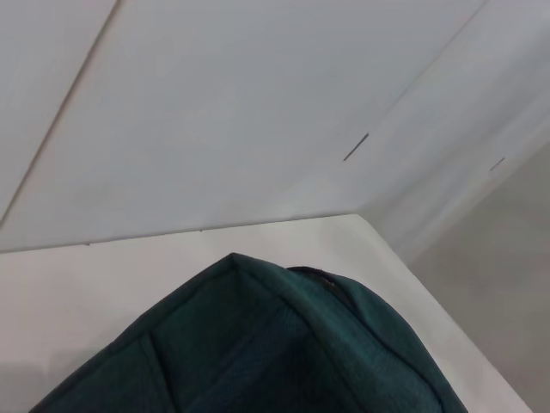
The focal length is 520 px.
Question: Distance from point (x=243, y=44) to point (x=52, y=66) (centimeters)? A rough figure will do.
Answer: Going straight from point (x=52, y=66) to point (x=243, y=44) covers 12 cm.

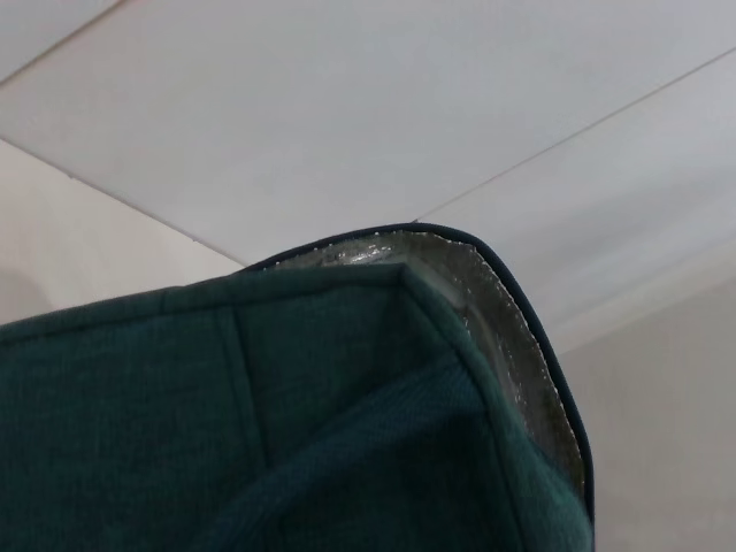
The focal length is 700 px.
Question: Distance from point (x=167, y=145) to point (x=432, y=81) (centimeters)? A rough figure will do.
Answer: Going straight from point (x=432, y=81) to point (x=167, y=145) covers 18 cm.

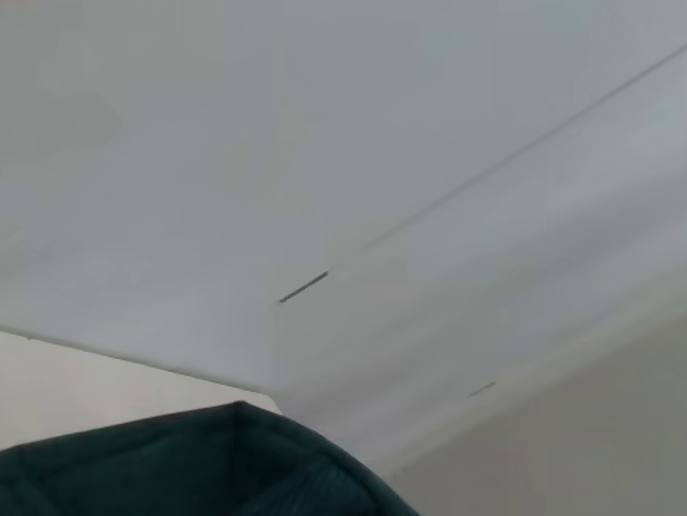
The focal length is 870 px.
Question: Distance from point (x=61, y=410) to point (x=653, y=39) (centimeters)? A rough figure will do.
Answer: Going straight from point (x=653, y=39) to point (x=61, y=410) covers 42 cm.

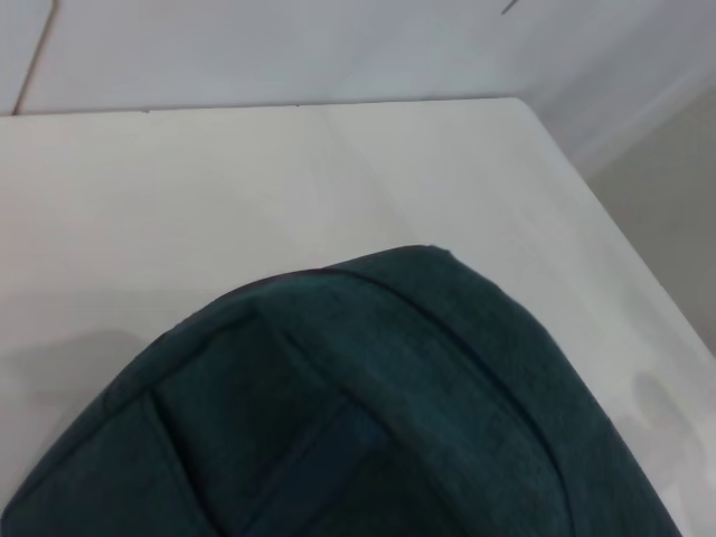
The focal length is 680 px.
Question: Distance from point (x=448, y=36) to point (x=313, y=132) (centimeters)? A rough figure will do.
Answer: Going straight from point (x=313, y=132) to point (x=448, y=36) covers 14 cm.

